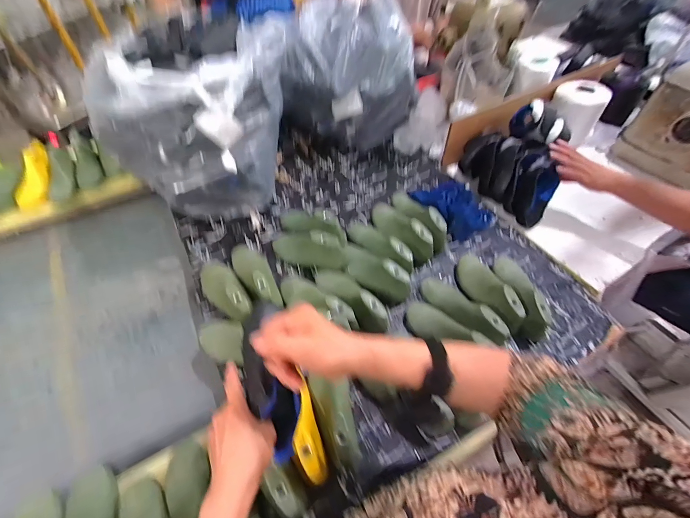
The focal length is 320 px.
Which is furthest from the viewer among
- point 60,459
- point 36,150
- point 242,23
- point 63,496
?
point 36,150

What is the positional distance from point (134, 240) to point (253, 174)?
41.2 centimetres

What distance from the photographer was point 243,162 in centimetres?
72.5

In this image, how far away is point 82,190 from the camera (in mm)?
921

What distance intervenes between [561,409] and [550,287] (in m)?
0.572

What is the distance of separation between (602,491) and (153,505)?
1.948ft

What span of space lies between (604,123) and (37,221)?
5.611ft

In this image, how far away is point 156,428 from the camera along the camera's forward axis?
0.630 m

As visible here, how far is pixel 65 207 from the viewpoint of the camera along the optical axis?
905 mm

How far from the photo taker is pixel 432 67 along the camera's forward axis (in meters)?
1.242

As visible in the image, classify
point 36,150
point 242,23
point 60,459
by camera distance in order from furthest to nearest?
point 36,150 → point 242,23 → point 60,459

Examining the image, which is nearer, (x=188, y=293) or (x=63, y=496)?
(x=63, y=496)

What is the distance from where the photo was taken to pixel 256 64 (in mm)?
652

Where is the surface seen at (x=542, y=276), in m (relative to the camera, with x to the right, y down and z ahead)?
(0.477, 0.042, 0.770)

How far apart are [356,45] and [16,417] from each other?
1136mm

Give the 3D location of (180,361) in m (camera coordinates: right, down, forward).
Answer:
(-0.357, 0.221, 0.691)

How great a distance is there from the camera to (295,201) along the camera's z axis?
906 millimetres

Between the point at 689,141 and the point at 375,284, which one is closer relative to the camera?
the point at 375,284

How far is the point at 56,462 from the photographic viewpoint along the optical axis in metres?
0.595

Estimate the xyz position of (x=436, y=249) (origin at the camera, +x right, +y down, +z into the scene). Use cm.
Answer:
(22.7, -2.3, 79.2)

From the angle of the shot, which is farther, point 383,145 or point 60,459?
point 383,145

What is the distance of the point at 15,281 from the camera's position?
0.800 metres

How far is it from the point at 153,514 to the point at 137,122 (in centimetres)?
69.6
